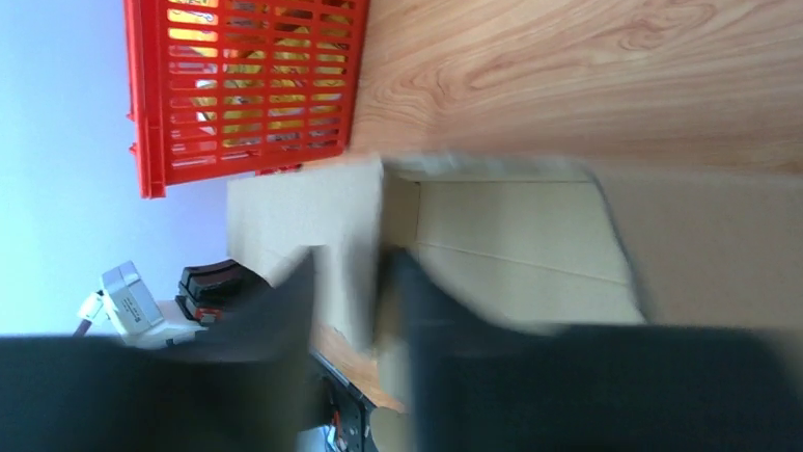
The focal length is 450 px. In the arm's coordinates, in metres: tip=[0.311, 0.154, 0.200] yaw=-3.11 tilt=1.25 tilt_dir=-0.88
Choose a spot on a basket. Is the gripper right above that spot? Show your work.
Basket: pixel (245, 21)
Going straight down, the gripper lands at: (657, 226)
Gap right in the picture ≈ -0.294 m
Gap up in the picture ≈ 0.181 m
Picture right, in the arm's axes = (cos(yaw), sin(yaw)) = (cos(-3.11), sin(-3.11)) = (-1.000, -0.032)
Picture up, in the arm's axes = (-sin(yaw), cos(yaw)) = (0.032, -1.000)
Move = gap right × picture right + gap up × picture up = -0.294 × (-1.000, -0.032) + 0.181 × (0.032, -1.000) = (0.300, -0.172) m
New position = tip + move = (0.311, 0.154) + (0.300, -0.172) = (0.611, -0.018) m
Distance to move = √(0.300² + (-0.172)²) = 0.346 m
Lined up (within 0.02 m)? 0.346 ≥ 0.02, so no
